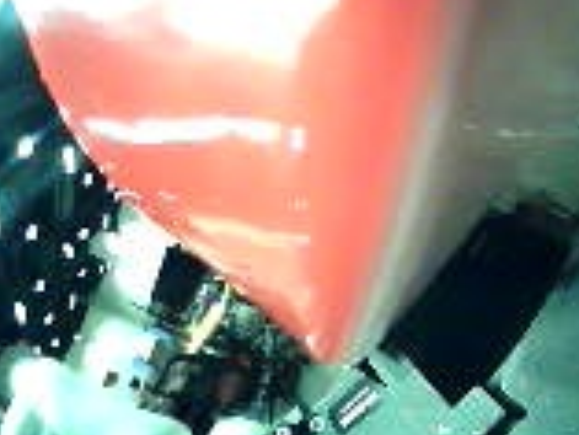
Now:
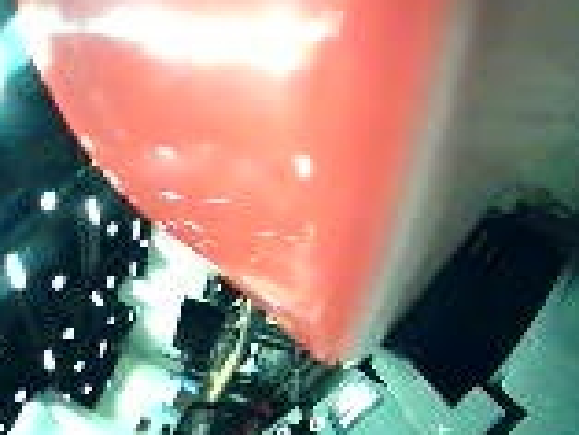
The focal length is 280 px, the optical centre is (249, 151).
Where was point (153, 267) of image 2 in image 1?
[125, 219]
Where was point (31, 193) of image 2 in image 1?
[8, 139]
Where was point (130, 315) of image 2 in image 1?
[101, 267]
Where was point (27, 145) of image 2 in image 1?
[6, 90]
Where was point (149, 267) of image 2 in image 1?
[121, 219]
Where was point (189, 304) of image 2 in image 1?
[171, 253]
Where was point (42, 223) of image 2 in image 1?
[17, 170]
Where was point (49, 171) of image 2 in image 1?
[27, 117]
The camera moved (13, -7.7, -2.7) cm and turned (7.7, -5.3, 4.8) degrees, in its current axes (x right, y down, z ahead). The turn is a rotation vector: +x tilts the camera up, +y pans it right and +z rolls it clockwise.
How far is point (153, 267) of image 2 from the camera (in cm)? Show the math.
In image 1: (125, 219)
Lens distortion: too large to triangulate
Depth ≈ 591.5 cm
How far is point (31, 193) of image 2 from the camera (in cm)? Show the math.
In image 1: (8, 139)
Lens distortion: too large to triangulate
Depth ≈ 299.9 cm
